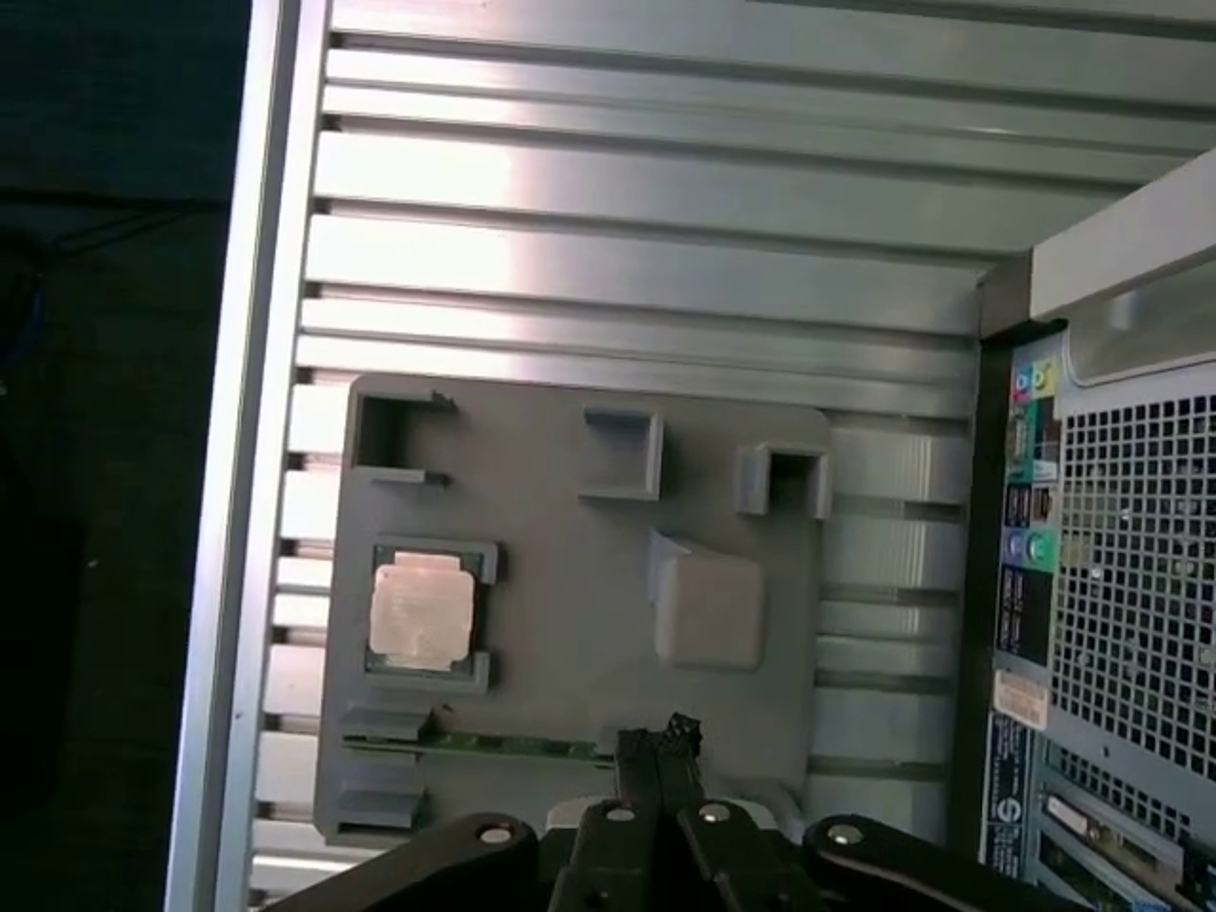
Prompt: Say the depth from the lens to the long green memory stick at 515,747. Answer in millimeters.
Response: 320 millimeters

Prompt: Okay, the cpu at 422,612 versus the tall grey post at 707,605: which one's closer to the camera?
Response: the tall grey post

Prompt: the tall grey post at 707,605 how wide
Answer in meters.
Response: 0.029 meters

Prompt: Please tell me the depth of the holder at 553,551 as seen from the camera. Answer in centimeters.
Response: 33.5 centimeters

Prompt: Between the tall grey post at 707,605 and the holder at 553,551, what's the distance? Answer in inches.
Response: 5.8 inches

